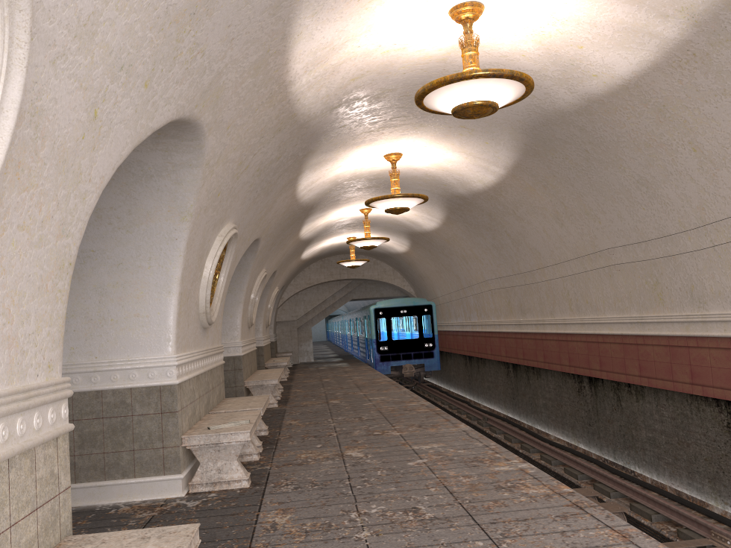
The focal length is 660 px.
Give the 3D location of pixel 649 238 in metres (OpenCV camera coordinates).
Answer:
(3.47, -0.44, 8.08)

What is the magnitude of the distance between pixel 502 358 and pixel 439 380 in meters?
8.18

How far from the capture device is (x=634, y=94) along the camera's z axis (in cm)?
645

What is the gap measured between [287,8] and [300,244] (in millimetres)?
12491

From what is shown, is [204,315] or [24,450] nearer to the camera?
[24,450]

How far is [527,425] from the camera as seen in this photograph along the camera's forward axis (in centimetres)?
1377

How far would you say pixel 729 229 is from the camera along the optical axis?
661 cm

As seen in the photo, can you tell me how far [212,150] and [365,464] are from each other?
11.0ft

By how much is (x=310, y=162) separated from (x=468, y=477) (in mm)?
4934

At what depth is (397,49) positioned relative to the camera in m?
6.27

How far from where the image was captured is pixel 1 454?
245 cm

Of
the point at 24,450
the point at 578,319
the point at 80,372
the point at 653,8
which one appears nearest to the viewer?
the point at 24,450

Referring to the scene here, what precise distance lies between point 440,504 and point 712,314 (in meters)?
4.10

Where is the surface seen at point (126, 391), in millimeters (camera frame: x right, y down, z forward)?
(-2097, 1034, 5805)

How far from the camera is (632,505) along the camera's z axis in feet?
25.3

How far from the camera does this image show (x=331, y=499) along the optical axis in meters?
5.32

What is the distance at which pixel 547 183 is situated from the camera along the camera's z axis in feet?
31.1

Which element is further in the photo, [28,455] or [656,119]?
[656,119]

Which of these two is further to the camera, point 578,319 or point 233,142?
point 578,319

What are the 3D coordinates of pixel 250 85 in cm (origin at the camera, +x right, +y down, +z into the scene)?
(-87, -143, 500)

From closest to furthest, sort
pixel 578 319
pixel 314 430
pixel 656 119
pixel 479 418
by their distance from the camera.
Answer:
pixel 656 119 < pixel 314 430 < pixel 578 319 < pixel 479 418

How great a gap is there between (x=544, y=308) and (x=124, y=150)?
9907mm

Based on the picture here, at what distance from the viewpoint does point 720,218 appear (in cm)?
668
